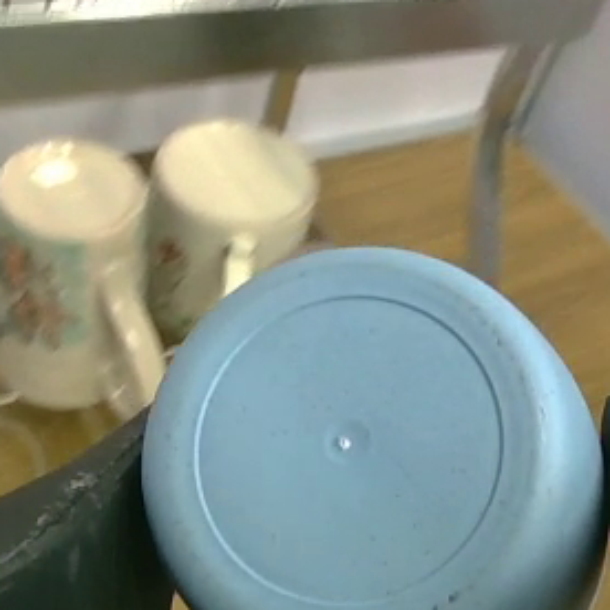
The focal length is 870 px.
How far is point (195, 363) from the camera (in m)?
0.117
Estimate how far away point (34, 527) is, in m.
0.091
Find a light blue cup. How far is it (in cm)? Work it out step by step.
Location: (372, 478)
Edges: (142, 484), (604, 484)
Span in pixels = 604 - 142 = 462 px
True span ~ 6.1 cm
Depth = focal length * true span / span in pixels = 870 * 6.1 / 462 = 11.5 cm
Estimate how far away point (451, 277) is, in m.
0.121
